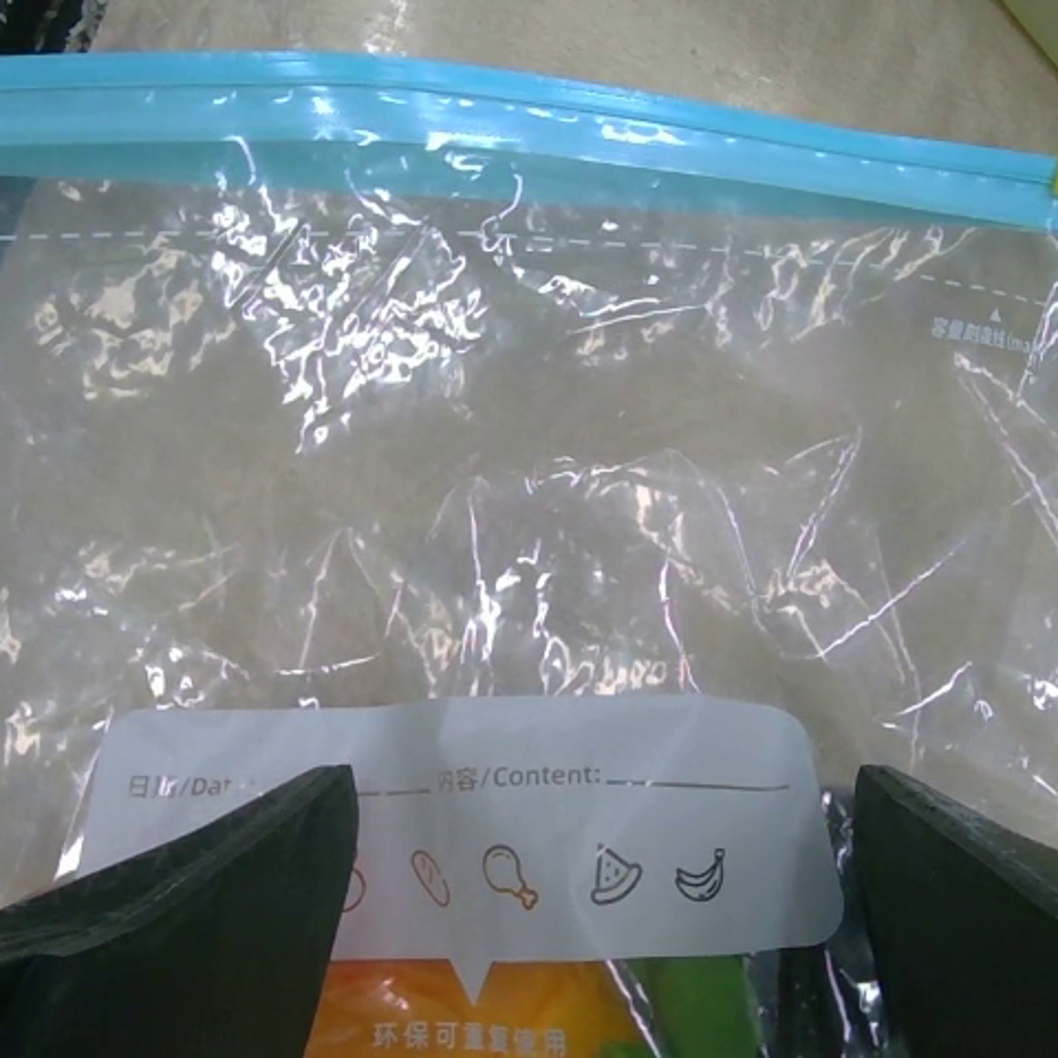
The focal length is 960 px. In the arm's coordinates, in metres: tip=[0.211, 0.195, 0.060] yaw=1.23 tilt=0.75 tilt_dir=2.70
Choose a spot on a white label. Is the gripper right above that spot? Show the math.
White label: at (591, 827)
Spot straight below the gripper: (603, 777)
Offset right in the picture ≈ -0.002 m
Offset up in the picture ≈ -0.007 m
Picture right, in the arm's axes = (cos(yaw), sin(yaw)) = (cos(1.23), sin(1.23)) = (0.334, 0.942)
Picture up, in the arm's axes = (-sin(yaw), cos(yaw)) = (-0.942, 0.334)
Move = offset right × picture right + offset up × picture up = -0.002 × (0.334, 0.942) + (-0.007) × (-0.942, 0.334) = (0.006, -0.004) m
Target = tip + move = (0.211, 0.195) + (0.006, -0.004) = (0.217, 0.191) m
Length of the move = √(0.006² + (-0.004)²) = 0.007 m
Lined up (within 0.02 m)? 0.007 < 0.02, so yes
